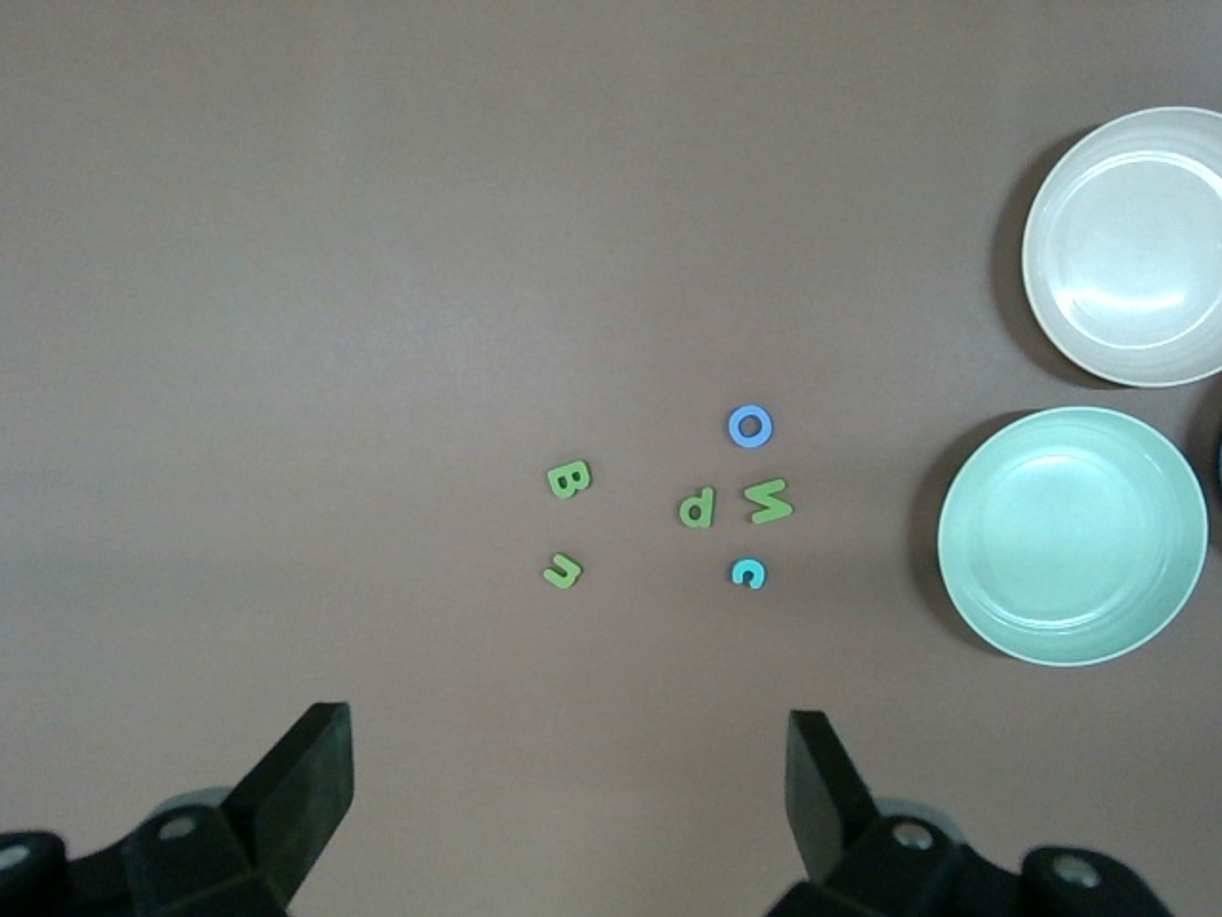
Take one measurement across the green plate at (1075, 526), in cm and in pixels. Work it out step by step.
True size ≈ 19.7 cm
Edge pixels: (1015, 422), (1129, 650)
Size in pixels = √((1129 - 1015)² + (650 - 422)²) = 255 px
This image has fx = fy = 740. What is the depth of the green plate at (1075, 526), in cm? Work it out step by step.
Distance = focal length · true size / size in pixels = 740 · 19.7 / 255 = 57.2 cm
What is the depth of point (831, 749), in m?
0.131
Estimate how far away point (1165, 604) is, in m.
0.558
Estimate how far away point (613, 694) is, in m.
0.604
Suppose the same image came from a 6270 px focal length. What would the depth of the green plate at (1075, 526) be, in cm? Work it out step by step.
Distance = focal length · true size / size in pixels = 6270 · 19.7 / 255 = 484.4 cm
